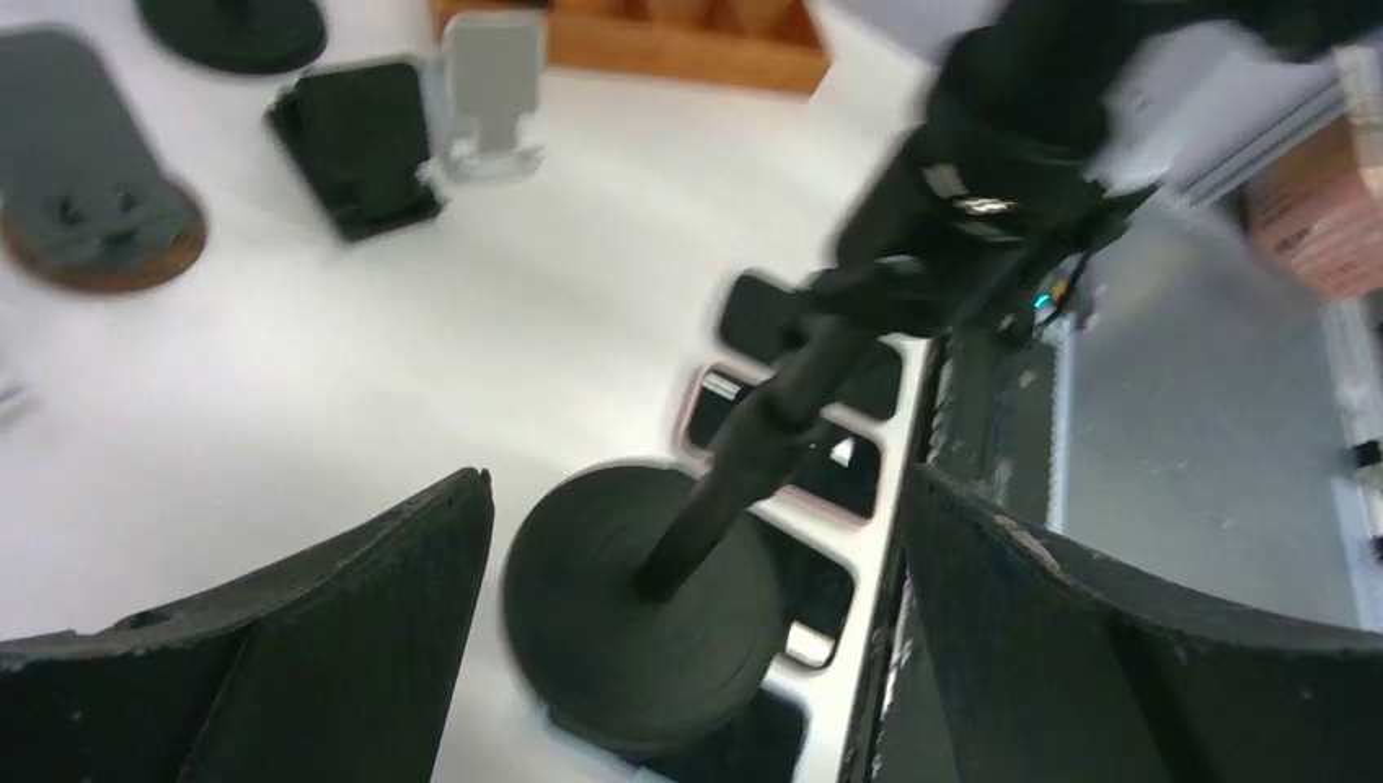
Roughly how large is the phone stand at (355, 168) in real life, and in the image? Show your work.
Real span ≈ 10.2 cm
Edge pixels: (338, 69), (367, 236)
Apparent span = sqrt((367 - 338)^2 + (236 - 69)^2) = 169 px
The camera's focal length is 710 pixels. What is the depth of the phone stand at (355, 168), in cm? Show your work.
Distance = focal length * real span / apparent span = 710 * 10.2 / 169 = 42.9 cm
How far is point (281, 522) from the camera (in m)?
0.366
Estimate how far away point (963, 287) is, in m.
0.204
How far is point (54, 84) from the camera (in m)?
0.326
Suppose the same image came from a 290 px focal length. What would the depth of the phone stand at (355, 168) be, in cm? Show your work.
Distance = focal length * real span / apparent span = 290 * 10.2 / 169 = 17.5 cm
